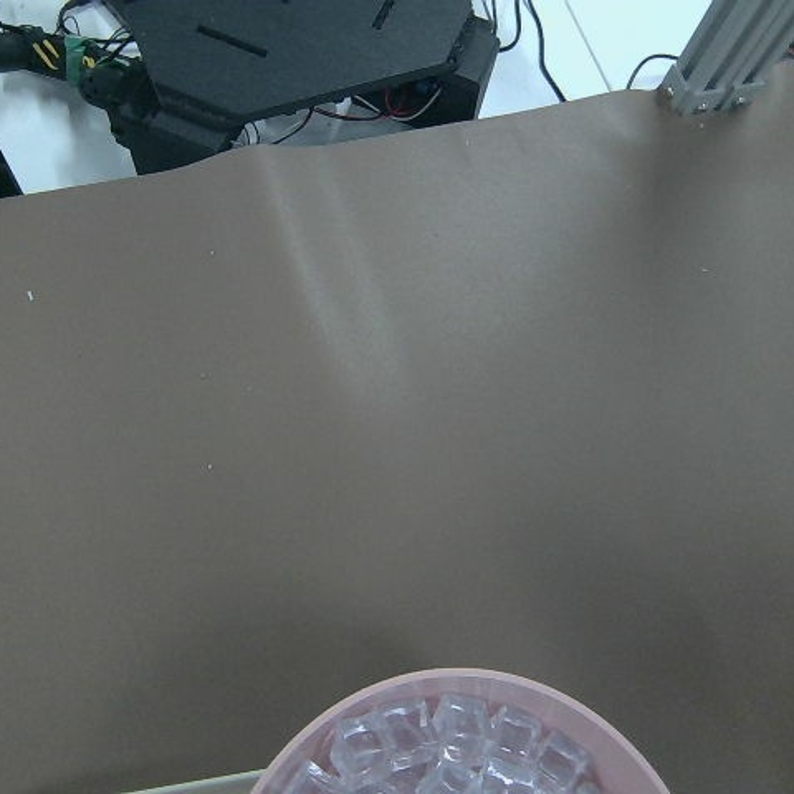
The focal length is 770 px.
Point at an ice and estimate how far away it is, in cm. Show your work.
Location: (462, 720)
Opposite edges: (435, 730), (488, 730)
Span in the image = 488 - 435 = 53 px
True span ≈ 2.4 cm
Depth = focal length × true span / span in the image = 770 × 2.4 / 53 = 34.9 cm
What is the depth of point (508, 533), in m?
0.448
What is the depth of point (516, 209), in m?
0.532
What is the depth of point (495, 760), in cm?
34.2
